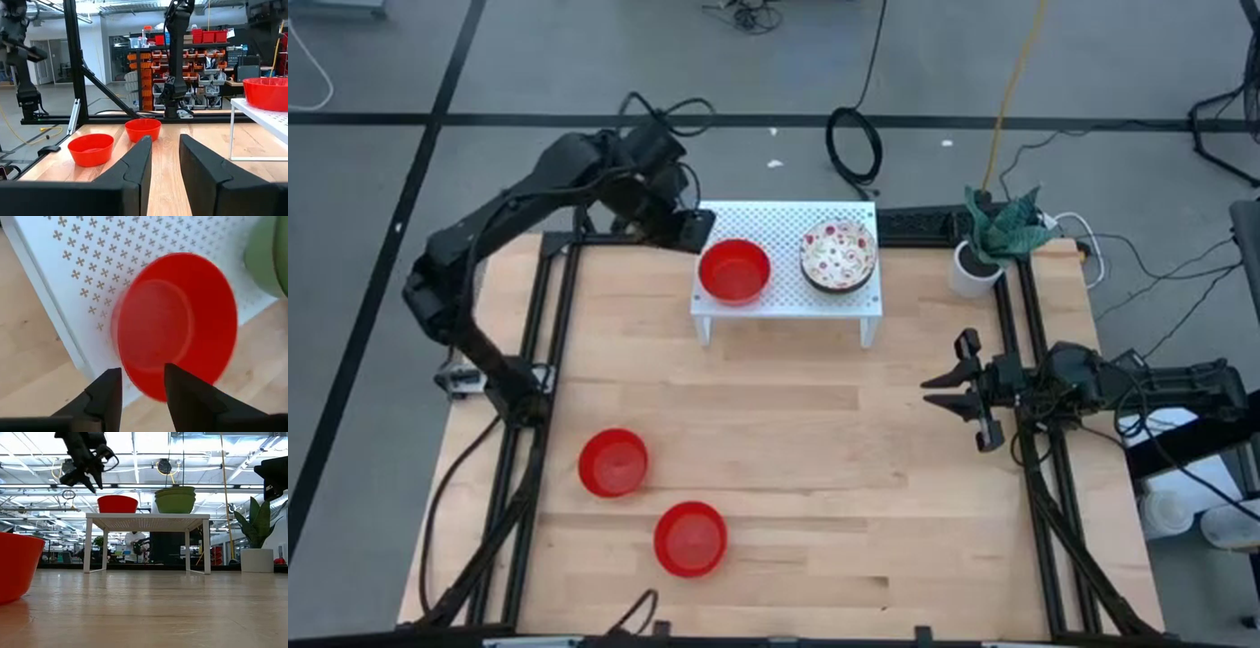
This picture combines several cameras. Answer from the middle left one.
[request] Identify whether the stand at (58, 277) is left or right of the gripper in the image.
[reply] Left.
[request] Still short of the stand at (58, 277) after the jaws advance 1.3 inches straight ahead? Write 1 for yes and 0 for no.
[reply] 1
